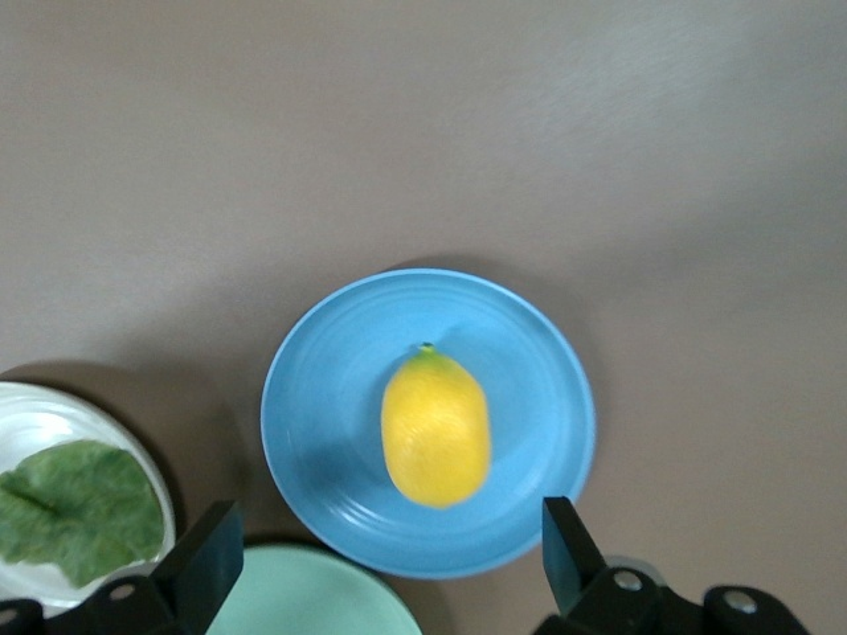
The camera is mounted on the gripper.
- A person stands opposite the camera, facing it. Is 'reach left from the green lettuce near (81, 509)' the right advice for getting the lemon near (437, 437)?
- Yes
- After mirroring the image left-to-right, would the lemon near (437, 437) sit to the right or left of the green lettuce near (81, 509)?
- Left
